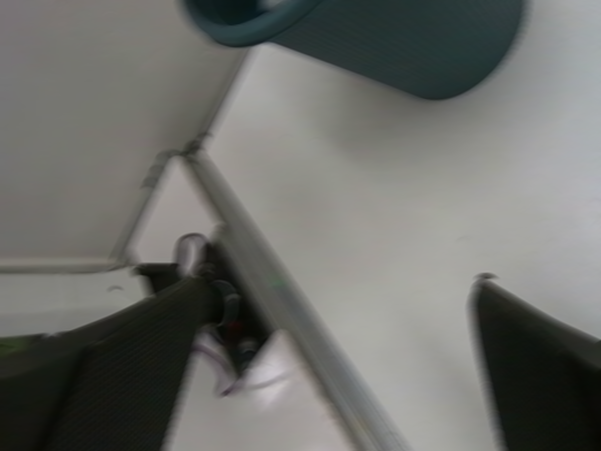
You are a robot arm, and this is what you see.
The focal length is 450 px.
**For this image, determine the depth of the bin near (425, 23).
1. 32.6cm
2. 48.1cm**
1

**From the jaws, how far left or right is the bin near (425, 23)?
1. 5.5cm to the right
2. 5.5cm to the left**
1

